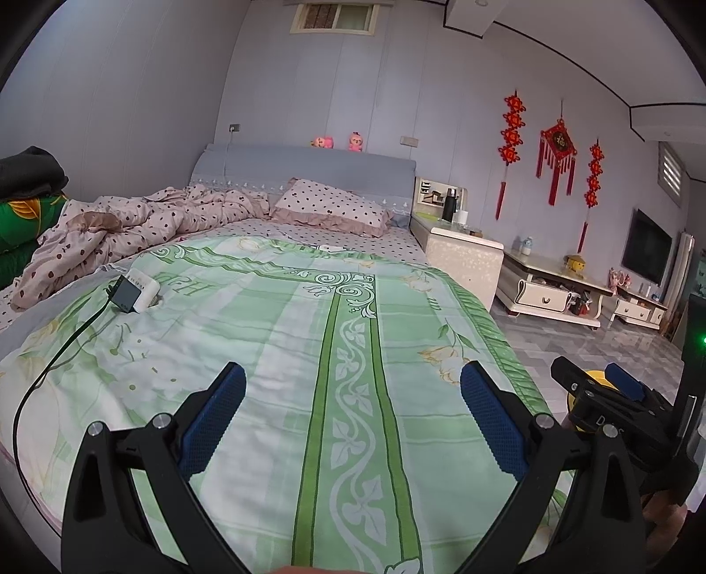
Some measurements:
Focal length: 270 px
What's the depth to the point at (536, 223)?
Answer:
About 7.6 feet.
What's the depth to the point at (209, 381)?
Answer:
About 1.0 feet.
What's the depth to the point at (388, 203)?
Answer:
About 6.6 feet.
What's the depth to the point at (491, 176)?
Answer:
About 7.3 feet.
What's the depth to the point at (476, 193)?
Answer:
About 7.5 feet.
